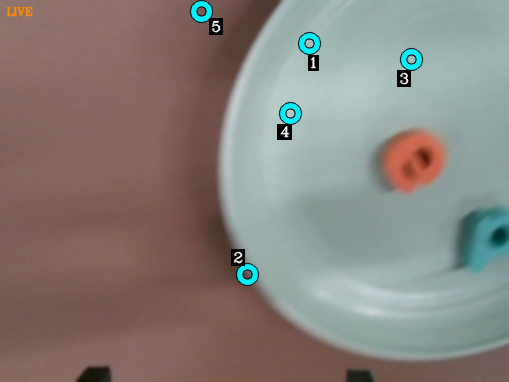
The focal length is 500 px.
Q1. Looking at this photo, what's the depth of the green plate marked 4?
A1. Around 20cm.

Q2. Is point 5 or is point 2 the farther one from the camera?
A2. point 2

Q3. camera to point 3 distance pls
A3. Maybe 20cm.

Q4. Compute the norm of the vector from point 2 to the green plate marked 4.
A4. They're about 9cm apart.

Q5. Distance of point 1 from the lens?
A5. The depth is 19cm.

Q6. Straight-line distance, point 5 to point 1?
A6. About 4cm apart.

